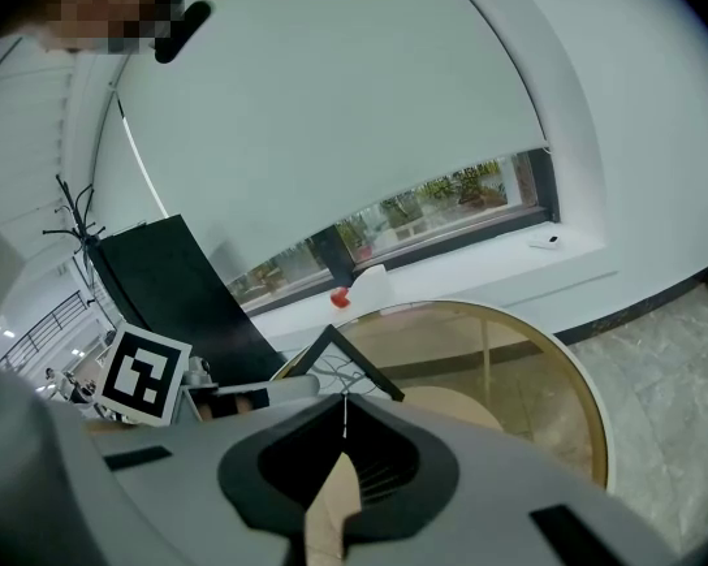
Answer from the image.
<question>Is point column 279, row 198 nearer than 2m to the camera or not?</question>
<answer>yes</answer>
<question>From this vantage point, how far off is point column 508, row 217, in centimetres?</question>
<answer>64.7cm</answer>
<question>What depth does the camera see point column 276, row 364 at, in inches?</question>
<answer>33.7in</answer>
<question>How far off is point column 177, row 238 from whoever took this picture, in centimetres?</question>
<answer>60.0cm</answer>
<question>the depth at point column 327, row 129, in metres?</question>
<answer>0.562m</answer>
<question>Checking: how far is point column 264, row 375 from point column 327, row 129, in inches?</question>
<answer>39.2in</answer>
